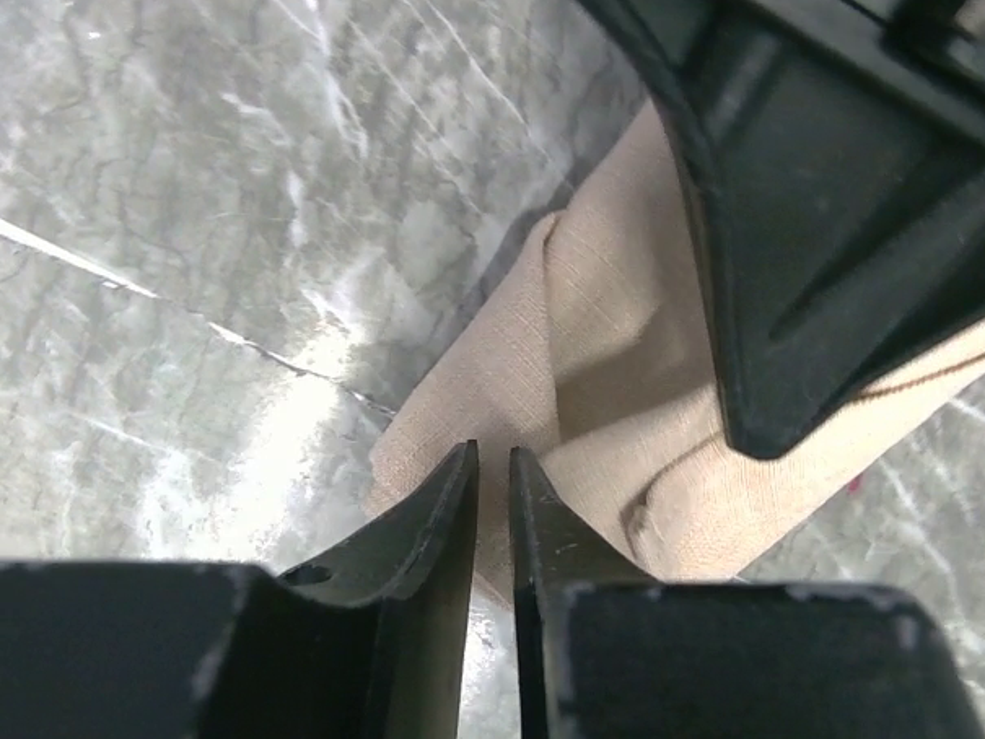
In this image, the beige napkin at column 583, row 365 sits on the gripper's right.
